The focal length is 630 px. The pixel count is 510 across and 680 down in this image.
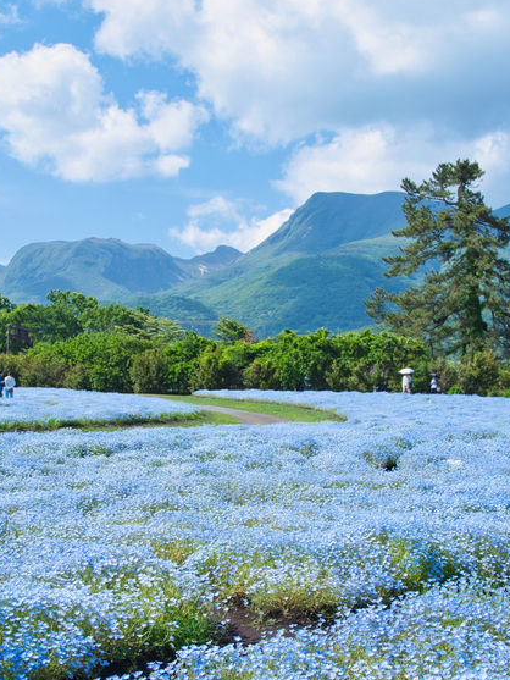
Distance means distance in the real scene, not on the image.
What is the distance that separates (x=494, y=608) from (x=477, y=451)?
947 cm

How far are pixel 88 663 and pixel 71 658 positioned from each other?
19 cm

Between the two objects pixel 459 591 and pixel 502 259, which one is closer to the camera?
pixel 459 591

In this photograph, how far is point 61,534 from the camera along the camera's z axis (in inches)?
305

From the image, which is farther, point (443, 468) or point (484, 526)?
point (443, 468)

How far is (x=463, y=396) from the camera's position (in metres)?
33.5

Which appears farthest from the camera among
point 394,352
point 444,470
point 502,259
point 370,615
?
point 502,259

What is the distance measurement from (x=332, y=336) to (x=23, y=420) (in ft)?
99.2

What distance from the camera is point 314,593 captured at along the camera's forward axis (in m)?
6.45

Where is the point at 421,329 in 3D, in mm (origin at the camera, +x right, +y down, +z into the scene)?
(13484, -794, 52102)

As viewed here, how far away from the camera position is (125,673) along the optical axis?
5.21 meters

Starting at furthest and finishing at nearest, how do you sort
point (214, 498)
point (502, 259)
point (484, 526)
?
point (502, 259) → point (214, 498) → point (484, 526)

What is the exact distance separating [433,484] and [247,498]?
361 centimetres

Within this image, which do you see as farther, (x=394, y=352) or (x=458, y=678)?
(x=394, y=352)

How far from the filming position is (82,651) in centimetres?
491

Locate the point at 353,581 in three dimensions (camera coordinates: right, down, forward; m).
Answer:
(1.03, 2.55, 6.56)

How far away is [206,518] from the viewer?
8.64 meters

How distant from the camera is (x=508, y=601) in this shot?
20.4 ft

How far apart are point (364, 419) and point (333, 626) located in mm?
16724

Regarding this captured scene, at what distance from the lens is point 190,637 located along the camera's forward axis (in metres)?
5.65

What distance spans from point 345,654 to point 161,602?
68.0 inches

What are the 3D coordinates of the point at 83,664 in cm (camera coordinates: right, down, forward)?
(-137, 260, 485)

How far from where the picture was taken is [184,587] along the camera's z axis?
6.20 meters
